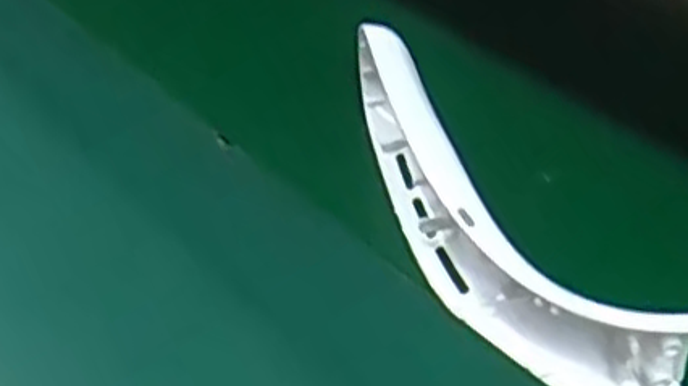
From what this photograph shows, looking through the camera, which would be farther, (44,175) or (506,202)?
(506,202)

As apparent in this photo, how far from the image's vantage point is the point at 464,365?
0.34m

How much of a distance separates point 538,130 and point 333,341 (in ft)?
1.22

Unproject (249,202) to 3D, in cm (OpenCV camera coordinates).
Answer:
(-3.8, 0.4, 39.8)

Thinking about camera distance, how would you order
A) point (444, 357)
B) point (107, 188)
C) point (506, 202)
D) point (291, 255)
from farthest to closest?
point (506, 202) → point (107, 188) → point (291, 255) → point (444, 357)

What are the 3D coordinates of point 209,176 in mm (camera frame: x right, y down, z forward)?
(-55, -7, 407)

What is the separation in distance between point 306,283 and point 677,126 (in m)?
0.84

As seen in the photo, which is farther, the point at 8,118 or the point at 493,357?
the point at 8,118

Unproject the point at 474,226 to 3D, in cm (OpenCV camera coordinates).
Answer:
(4.4, 1.1, 33.6)

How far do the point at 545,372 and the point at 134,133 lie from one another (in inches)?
7.83

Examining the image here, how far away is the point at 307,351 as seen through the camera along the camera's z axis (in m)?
0.35

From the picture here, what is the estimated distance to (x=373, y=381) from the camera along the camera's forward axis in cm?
33.4

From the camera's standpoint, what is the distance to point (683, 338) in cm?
31.5

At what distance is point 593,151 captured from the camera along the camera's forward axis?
2.313ft

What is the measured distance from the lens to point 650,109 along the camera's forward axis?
1115mm

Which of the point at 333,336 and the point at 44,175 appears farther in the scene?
the point at 44,175

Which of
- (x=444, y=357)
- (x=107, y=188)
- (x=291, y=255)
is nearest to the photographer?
(x=444, y=357)

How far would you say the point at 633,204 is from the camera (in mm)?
724

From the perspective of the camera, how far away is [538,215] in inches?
27.64

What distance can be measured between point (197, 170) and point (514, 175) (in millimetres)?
325

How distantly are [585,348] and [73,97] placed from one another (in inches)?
9.69

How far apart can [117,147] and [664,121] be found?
0.82 m

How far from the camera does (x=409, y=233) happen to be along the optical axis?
0.39 meters
